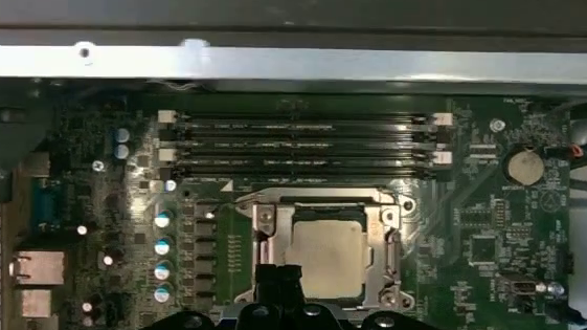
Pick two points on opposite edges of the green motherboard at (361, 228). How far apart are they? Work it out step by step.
True size ≈ 30.3 cm
Opposite edges: (34, 224), (567, 232)
Size in pixels = √((567 − 34)² + (232 − 224)²) = 533 px
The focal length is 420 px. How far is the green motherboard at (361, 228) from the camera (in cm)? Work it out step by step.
Distance = focal length × true size / size in pixels = 420 × 30.3 / 533 = 23.9 cm
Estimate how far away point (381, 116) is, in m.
0.235
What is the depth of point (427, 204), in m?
0.237
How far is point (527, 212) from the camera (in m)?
0.238
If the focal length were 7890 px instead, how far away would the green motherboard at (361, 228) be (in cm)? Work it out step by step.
Distance = focal length × true size / size in pixels = 7890 × 30.3 / 533 = 448.5 cm
